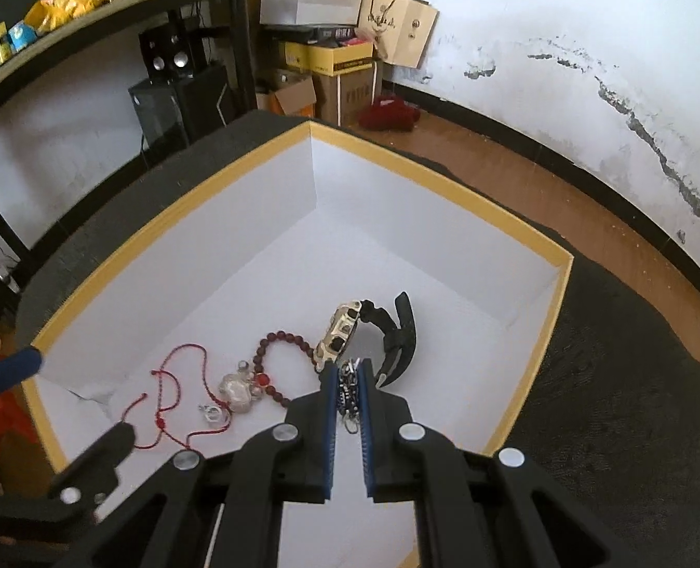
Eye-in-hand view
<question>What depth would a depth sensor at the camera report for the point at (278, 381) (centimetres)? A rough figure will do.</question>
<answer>23</answer>
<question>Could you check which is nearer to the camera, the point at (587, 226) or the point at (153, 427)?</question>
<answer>point at (153, 427)</answer>
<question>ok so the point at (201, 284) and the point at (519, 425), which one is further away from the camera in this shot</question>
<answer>point at (201, 284)</answer>
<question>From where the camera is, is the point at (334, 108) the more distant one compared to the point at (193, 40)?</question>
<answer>yes</answer>
